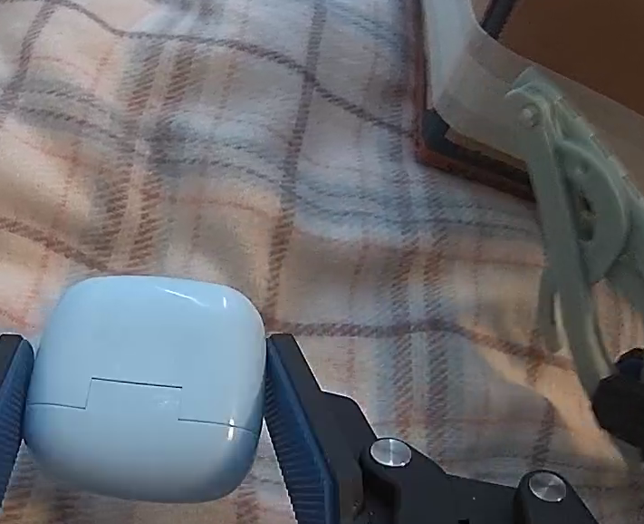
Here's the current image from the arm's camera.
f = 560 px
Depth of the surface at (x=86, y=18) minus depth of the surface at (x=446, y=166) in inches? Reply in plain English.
Just about -1.4 in.
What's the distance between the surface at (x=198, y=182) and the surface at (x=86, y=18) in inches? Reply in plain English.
Looks like 3.2 in.
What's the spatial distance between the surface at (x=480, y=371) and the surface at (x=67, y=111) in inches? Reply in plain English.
6.4 in or so.
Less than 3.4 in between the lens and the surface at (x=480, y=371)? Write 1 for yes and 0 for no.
0
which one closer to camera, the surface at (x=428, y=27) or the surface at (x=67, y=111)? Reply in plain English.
Should be the surface at (x=67, y=111).
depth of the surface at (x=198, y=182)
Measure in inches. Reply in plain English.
Somewhere near 6.9 in.
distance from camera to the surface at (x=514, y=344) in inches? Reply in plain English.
Its depth is about 7.4 in.
